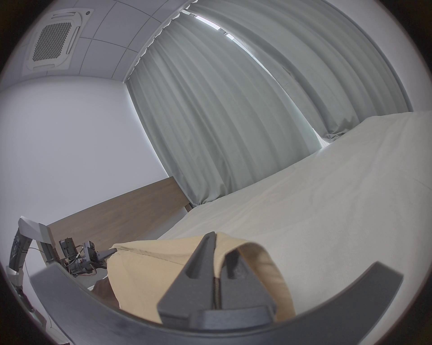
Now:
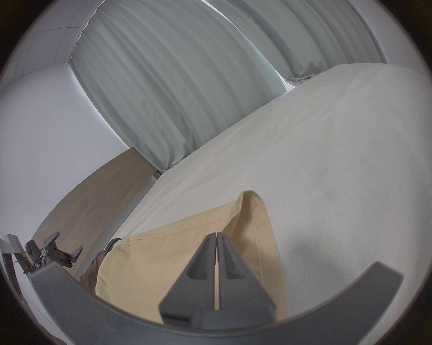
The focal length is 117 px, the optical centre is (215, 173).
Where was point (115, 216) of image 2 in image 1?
[142, 235]
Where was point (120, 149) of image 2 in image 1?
[161, 176]
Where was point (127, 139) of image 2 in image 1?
[169, 168]
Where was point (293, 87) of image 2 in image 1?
[327, 144]
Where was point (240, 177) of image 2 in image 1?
[280, 240]
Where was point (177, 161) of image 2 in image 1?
[210, 199]
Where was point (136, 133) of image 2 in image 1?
[179, 166]
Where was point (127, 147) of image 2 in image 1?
[167, 175]
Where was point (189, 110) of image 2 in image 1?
[230, 156]
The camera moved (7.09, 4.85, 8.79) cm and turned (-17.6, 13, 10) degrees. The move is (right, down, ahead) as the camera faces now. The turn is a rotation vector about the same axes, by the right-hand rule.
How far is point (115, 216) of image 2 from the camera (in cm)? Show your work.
Same point in image 1: (142, 235)
Lens distortion: too large to triangulate
Estimated depth ≈ 71.5 cm
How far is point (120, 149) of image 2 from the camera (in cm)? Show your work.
Same point in image 1: (161, 176)
Lens distortion: too large to triangulate
Estimated depth ≈ 105.3 cm
